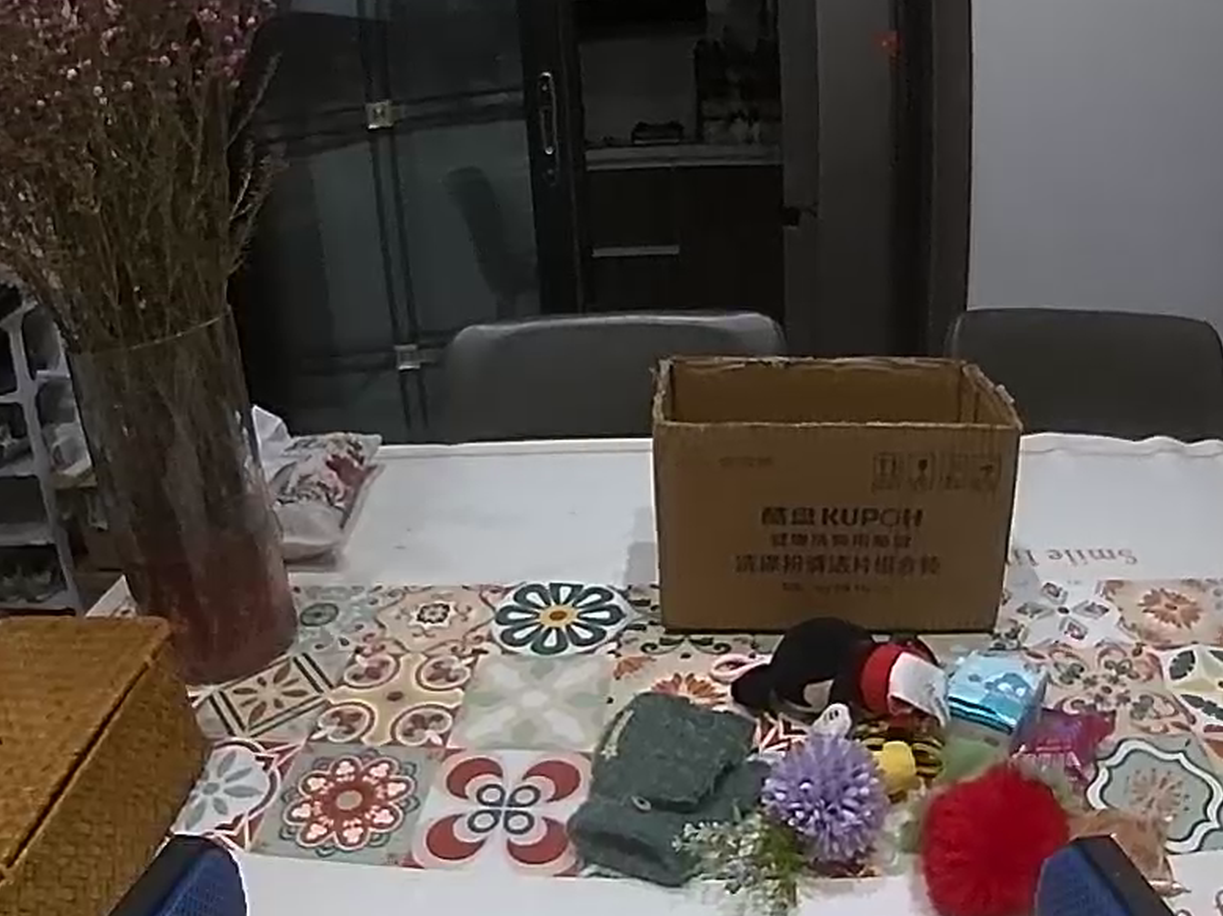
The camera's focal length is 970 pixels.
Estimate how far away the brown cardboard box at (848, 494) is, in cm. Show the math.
Actual span ≈ 22.7 cm
Endpoints: (656, 494), (1013, 494)
Span in pixels = 1013 − 656 = 357 px
Depth = focal length × actual span / span in pixels = 970 × 22.7 / 357 = 61.7 cm
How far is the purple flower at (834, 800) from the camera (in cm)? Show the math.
Actual span ≈ 5.9 cm
Endpoints: (788, 752), (872, 839)
Span in pixels = √((872 − 788)² + (839 − 752)²) = 121 px
Depth = focal length × actual span / span in pixels = 970 × 5.9 / 121 = 47.3 cm
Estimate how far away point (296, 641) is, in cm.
67.0
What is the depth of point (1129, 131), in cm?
146.6
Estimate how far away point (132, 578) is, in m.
0.60
